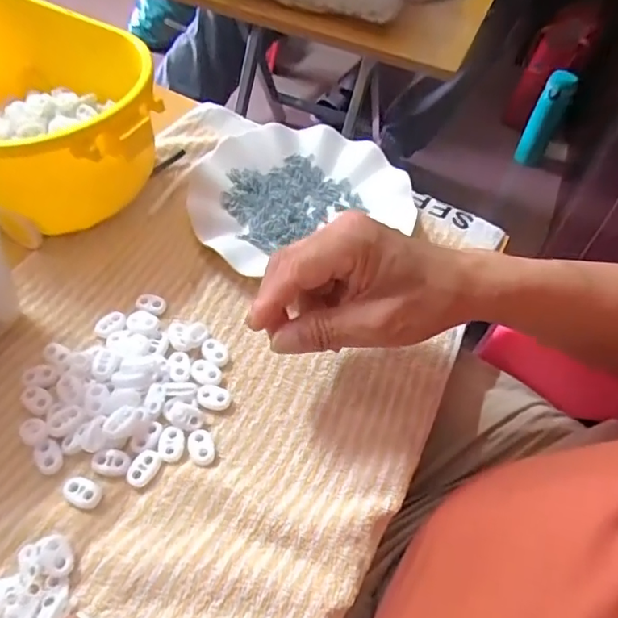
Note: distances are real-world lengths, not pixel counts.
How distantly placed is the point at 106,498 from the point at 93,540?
0.025 m

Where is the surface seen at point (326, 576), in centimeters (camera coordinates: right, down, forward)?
(1.0, 14.7, 30.2)

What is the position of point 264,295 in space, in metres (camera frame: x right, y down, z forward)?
(-0.026, -0.008, 0.313)

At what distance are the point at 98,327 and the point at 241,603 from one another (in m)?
0.202

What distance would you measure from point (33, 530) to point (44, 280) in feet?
0.602

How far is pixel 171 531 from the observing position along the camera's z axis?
0.311 meters

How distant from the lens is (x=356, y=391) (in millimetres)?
373

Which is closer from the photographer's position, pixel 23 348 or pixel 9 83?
pixel 23 348

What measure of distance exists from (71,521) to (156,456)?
56 mm

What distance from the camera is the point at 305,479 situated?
336 millimetres

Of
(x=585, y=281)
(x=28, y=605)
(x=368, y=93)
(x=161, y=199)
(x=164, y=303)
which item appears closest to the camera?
(x=28, y=605)

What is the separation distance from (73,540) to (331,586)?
14.4 cm

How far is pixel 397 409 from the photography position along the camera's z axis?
36.5 cm

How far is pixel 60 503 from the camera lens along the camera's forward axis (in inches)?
12.30

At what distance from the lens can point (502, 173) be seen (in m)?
1.456

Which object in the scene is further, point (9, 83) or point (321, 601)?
point (9, 83)

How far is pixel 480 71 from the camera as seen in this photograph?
149.4cm

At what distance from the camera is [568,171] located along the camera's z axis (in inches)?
58.23

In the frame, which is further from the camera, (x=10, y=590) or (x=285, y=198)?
(x=285, y=198)

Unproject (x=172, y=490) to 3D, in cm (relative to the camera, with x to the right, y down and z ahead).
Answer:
(-8.1, 10.7, 32.3)

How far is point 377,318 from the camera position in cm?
30.4

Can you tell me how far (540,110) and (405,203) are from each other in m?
1.072

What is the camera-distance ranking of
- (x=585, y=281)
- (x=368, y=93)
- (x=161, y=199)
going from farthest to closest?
(x=368, y=93) > (x=161, y=199) > (x=585, y=281)
